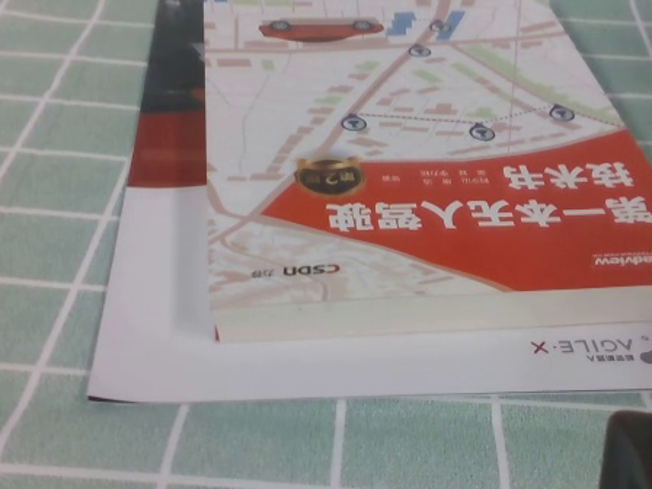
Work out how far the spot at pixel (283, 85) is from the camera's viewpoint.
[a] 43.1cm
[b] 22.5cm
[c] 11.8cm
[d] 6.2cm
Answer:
[a]
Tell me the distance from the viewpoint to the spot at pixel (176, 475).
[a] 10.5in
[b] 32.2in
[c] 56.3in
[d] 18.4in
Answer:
[a]
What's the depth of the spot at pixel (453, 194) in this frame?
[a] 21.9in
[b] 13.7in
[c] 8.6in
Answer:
[b]
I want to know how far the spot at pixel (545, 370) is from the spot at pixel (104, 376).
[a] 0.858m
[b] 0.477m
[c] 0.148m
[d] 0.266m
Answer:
[c]
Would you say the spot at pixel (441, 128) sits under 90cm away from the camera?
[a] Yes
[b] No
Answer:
[a]
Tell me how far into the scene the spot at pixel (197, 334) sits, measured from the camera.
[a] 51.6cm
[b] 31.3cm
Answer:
[b]
